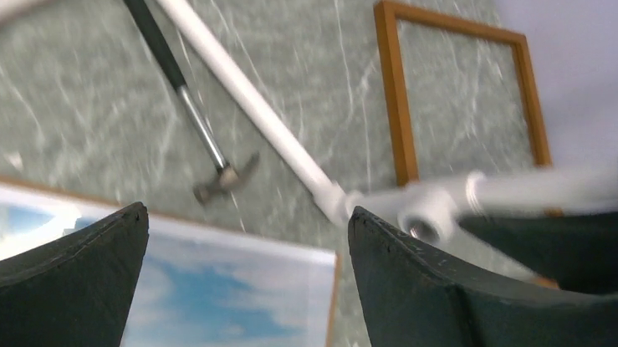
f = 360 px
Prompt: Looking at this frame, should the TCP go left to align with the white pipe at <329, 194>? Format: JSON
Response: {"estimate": false}

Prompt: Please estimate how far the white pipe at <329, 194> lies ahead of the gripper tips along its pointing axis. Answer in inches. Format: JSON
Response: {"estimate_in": 6}

